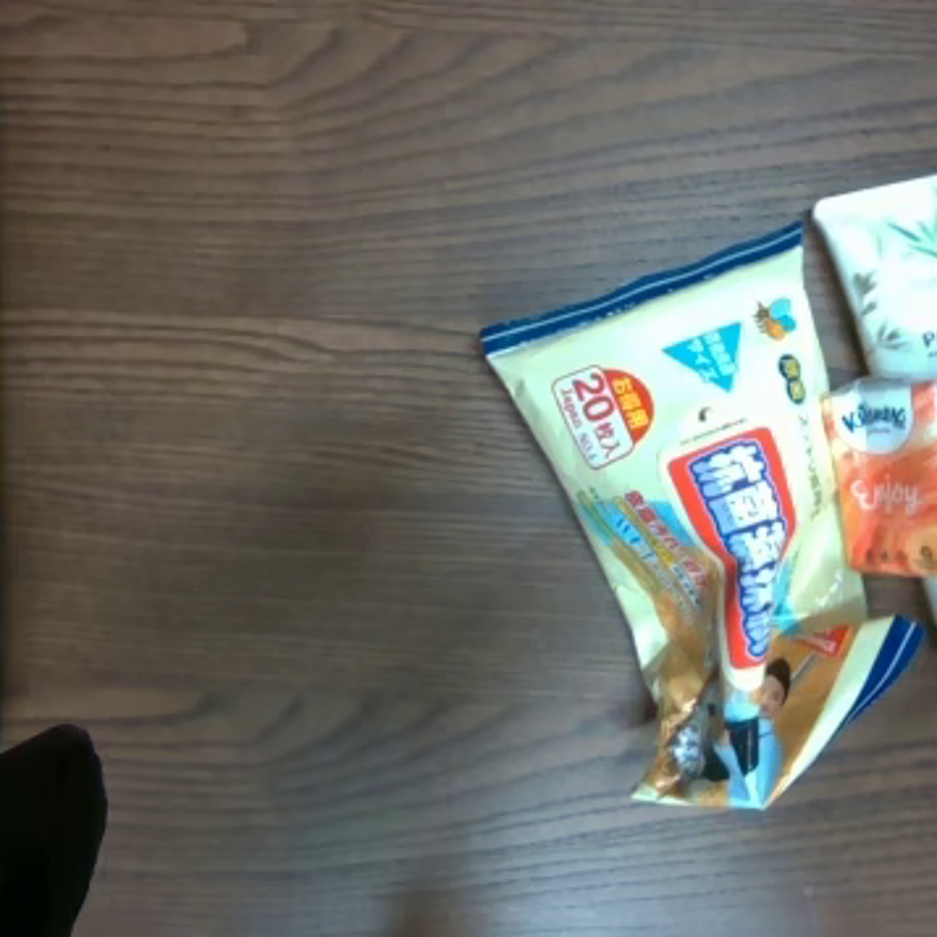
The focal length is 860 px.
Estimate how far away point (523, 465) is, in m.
0.364
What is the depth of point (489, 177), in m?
0.358
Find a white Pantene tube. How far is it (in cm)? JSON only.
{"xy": [912, 232], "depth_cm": 34.4}
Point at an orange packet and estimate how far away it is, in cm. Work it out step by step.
Position in the image: (912, 489)
Opposite edges: (893, 379), (926, 575)
Span in pixels = √((926 − 893)² + (575 − 379)²) = 199 px
Actual span ≈ 7.7 cm
Depth = focal length × actual span / span in pixels = 860 × 7.7 / 199 = 33.3 cm
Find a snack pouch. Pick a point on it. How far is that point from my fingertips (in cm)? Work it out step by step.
Where the fingertips would meet: pixel (524, 776), depth ≈ 9.5 cm
Snack pouch: pixel (667, 376), depth ≈ 32.5 cm
Ahead = object depth − fingertip depth = 32.5 − 9.5 = 23.0 cm
Right of the fingertips ≈ 5.2 cm
Down from the fingertips ≈ -7.1 cm
Total distance = √(ahead² + right² + down²) = √(23.0² + 5.2² + (-7.1)²) = 24.6 cm
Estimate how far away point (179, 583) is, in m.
0.363
